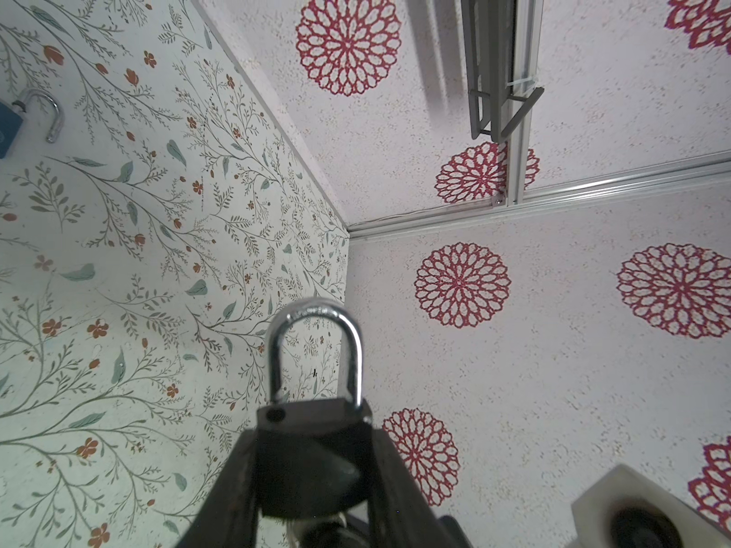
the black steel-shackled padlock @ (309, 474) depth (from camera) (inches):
3.1
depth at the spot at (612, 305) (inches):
25.9
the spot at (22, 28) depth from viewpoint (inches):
8.3
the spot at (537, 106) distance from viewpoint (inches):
23.4
